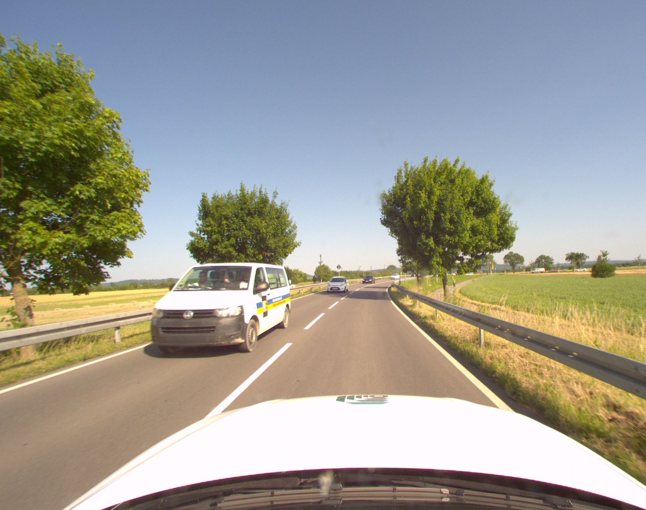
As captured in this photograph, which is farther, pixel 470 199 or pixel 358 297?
pixel 358 297

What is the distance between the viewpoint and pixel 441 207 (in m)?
17.4

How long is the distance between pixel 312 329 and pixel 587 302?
77.8 ft

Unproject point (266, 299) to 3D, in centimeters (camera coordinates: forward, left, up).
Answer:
(782, 132, -106)

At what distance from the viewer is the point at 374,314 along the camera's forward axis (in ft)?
40.4

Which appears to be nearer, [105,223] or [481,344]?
[481,344]

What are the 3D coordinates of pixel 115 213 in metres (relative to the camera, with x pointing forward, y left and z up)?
(8.92, 5.24, 1.03)

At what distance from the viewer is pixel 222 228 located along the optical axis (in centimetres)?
2132

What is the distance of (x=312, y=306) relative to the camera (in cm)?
1630

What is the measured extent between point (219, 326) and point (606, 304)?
23.2 metres

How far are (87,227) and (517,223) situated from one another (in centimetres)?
2186

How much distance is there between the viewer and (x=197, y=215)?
940 inches

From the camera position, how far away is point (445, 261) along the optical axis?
19473 millimetres

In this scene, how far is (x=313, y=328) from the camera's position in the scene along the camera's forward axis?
932 centimetres

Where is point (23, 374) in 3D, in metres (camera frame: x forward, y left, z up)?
(5.49, 4.69, -1.88)

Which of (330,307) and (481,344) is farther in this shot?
(330,307)

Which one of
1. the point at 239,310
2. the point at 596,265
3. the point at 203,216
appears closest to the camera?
the point at 239,310

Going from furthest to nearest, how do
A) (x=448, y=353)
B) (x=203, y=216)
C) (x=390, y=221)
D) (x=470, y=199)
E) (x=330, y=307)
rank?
1. (x=203, y=216)
2. (x=390, y=221)
3. (x=470, y=199)
4. (x=330, y=307)
5. (x=448, y=353)

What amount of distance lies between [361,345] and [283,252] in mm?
17190

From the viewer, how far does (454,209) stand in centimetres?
1666

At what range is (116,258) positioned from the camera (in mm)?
10563

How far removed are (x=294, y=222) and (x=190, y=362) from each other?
66.0 feet

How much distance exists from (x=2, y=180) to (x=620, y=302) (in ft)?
99.3
